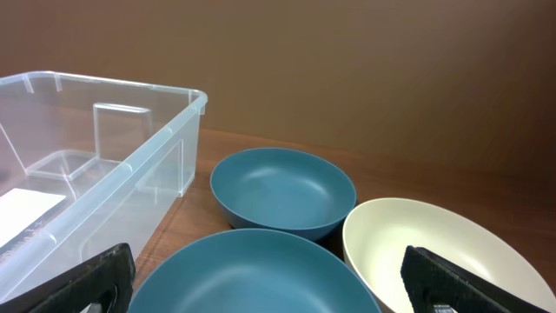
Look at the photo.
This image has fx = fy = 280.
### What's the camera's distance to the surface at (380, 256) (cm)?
Close to 34.2 cm.

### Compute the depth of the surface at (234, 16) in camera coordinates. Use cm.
53.6 cm.

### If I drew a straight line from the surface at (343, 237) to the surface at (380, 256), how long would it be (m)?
~0.080 m

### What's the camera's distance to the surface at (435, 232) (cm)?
Looks like 36.8 cm.

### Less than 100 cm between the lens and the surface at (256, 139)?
Yes.

